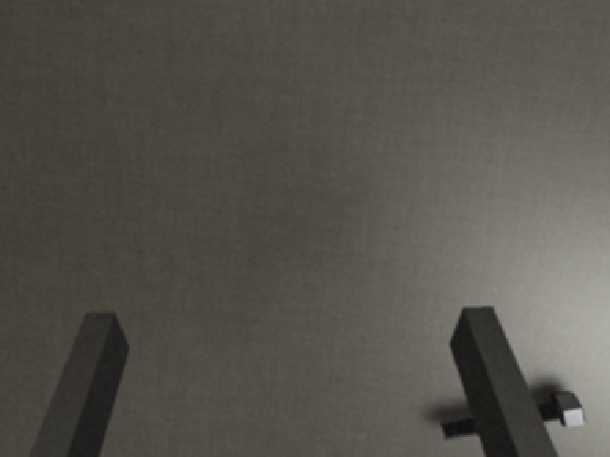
Q1. Sideways move to line up with the bolt, please. Reply in plain English.
A1. Probably 10.8 centimetres right.

Q2. Sideways move to line up with pixel (401, 197), please. Reply in plain English.
A2. Probably 4.6 centimetres right.

Q3. If we only count the gripper's forward direction, how far is the bolt from the fingertips? Reply in plain English.
A3. 1.3 centimetres from the fingertips.

Q4. How much further along its pointing direction must the tool tip go to reach the level of pixel (401, 197)? Reply in plain English.
A4. About 6.6 centimetres.

